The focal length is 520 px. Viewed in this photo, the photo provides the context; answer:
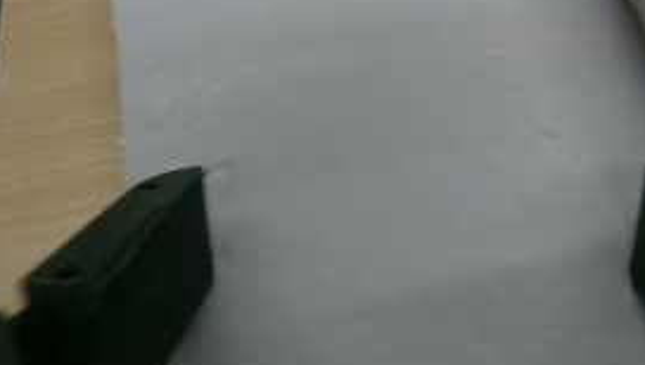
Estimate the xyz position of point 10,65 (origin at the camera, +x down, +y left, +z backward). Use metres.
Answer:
(-0.034, 0.089, -0.157)

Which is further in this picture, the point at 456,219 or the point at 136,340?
the point at 456,219

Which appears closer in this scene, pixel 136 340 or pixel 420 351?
pixel 136 340

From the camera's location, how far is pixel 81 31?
0.521ft

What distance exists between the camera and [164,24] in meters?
0.14

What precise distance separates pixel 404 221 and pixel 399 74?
37 millimetres

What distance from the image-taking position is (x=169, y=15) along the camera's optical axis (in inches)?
5.34

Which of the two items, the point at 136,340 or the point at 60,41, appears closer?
the point at 136,340

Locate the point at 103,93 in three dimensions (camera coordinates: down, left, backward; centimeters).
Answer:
(-2.5, 6.0, -14.9)

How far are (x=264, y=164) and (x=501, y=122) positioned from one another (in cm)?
5.4

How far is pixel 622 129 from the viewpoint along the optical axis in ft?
0.35

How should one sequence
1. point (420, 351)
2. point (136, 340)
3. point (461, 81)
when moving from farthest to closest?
point (461, 81)
point (420, 351)
point (136, 340)

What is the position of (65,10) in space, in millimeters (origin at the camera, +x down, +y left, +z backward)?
(-52, 77, -163)

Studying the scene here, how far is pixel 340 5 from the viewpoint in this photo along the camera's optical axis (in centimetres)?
13.0

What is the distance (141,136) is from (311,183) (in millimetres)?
42

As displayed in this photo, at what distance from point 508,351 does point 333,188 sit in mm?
48

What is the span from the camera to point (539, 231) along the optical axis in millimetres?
102

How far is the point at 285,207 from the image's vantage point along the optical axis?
11.1 cm

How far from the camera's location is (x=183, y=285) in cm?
8.4

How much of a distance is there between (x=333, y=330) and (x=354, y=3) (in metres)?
0.08

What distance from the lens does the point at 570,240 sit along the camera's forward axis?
0.10 meters

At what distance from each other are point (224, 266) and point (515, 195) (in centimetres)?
6.2

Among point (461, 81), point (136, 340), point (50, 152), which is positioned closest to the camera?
point (136, 340)
